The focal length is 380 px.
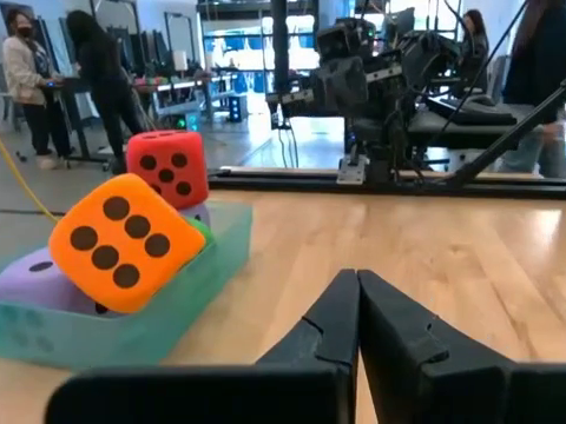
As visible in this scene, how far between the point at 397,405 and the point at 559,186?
0.788 m

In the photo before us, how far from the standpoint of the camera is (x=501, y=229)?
554 millimetres

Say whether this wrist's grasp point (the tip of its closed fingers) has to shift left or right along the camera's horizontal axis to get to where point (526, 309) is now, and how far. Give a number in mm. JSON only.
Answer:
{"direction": "right", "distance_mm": 233}

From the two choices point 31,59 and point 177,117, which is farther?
point 177,117

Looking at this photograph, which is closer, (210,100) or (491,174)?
(491,174)

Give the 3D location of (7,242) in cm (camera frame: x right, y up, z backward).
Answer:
(-170.2, -18.9, -252.7)

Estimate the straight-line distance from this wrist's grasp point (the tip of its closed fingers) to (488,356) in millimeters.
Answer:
53

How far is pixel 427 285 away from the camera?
0.426 meters

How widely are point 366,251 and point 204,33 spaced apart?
4630 millimetres

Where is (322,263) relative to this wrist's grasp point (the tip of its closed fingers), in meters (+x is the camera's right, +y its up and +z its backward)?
(0.031, -0.046, -0.381)

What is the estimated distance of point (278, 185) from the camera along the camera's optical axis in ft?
2.547

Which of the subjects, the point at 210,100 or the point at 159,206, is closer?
the point at 159,206

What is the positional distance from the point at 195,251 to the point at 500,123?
1037 mm

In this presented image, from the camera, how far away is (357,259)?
493 mm

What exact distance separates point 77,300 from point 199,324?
0.112 metres

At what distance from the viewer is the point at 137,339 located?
0.304 meters

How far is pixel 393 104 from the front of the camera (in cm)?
62.8

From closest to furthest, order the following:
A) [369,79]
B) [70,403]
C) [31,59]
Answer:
[70,403], [369,79], [31,59]

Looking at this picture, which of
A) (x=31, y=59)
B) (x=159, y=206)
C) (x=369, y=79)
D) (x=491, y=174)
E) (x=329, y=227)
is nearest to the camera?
(x=159, y=206)

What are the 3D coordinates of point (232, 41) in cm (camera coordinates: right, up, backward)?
(-56.4, 195.3, -446.0)

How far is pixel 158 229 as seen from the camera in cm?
29.6

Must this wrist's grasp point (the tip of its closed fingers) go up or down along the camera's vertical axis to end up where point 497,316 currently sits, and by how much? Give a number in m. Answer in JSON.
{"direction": "down", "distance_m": 0.086}

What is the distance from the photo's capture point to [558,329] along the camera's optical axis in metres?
0.340

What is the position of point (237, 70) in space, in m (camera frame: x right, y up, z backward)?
(-0.519, 1.658, -4.541)

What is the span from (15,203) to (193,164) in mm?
3409

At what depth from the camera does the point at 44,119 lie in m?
3.995

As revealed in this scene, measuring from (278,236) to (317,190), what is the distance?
0.698 feet
